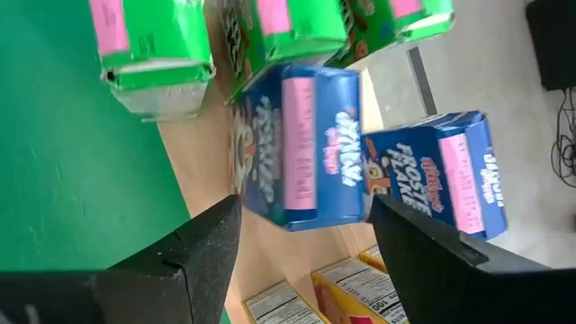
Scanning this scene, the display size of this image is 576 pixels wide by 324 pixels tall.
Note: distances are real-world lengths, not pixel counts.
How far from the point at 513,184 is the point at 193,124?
87.09 inches

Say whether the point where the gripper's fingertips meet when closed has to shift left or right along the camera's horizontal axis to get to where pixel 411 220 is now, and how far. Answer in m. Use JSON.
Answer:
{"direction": "right", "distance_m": 0.025}

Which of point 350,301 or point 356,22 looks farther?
point 350,301

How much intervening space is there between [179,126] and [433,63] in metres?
1.733

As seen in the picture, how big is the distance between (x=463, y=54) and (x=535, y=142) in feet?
2.684

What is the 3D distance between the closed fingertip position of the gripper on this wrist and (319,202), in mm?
13

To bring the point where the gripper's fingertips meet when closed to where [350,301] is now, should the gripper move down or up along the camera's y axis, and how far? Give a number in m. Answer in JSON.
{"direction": "down", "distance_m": 0.080}

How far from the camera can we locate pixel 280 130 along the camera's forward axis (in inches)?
4.98

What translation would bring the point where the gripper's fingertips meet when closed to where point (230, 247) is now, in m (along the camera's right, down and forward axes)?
(-0.027, 0.008, -0.019)

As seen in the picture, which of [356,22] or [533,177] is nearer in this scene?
[356,22]

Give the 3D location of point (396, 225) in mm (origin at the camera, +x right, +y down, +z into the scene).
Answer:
(33, 20, 88)

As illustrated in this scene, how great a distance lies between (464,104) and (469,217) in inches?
72.27

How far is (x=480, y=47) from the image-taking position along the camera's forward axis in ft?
5.705

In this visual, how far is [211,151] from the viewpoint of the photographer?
23.0 centimetres

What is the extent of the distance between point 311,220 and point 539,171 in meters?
2.456

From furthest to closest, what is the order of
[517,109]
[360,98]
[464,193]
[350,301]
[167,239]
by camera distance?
[517,109] > [350,301] > [464,193] > [360,98] > [167,239]

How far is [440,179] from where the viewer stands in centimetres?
16.0

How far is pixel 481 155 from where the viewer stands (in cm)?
15.5

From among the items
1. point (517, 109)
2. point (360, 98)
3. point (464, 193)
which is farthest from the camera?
point (517, 109)

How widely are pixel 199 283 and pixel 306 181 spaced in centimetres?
6.5

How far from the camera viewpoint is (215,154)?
23.0cm

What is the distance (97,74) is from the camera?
1.080ft

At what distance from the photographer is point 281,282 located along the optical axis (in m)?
0.247

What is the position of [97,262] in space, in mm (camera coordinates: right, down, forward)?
(-212, 114, 326)

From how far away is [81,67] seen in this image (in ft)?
1.062

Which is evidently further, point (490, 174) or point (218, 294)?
point (490, 174)

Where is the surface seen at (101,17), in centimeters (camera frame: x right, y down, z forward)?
(-6.4, -4.9, 10.0)
